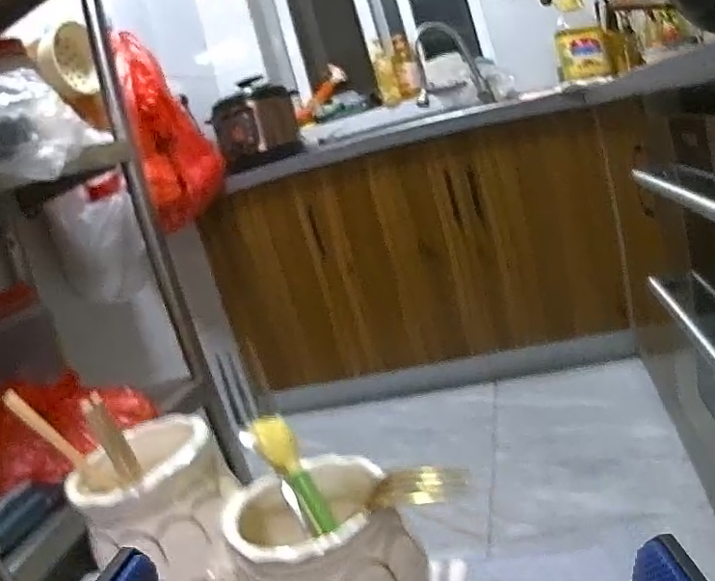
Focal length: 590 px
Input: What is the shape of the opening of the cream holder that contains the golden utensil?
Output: Round, with an uneven rim.
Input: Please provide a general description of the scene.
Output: The photo shows a kitchen with wooden cabinets beneath a grey countertop and a pale tiled floor. Two cream-colored holders containing utensils stand in the foreground, beside a metal rack with plastic bags. Various bottles and a cooking appliance rest on the counter near a window.
Input: Which has the larger distance to the camera, the green-handled utensil at (303, 486) or the surface at (684, 93)?
Output: the surface at (684, 93)
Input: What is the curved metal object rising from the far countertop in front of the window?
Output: It is a faucet.
Input: How far do you reckon the surface at (333, 5) is from the gold fork at (423, 486)?
Output: 228.2cm
